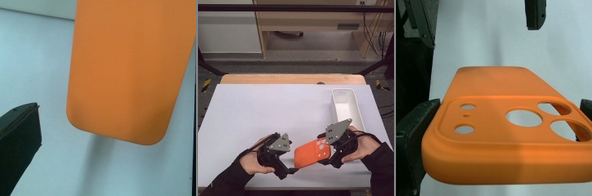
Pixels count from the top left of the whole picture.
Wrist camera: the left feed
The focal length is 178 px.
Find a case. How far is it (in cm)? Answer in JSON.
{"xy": [130, 69], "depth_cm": 11.3}
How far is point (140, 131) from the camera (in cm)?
12.6
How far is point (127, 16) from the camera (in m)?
0.10
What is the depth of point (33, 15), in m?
0.27
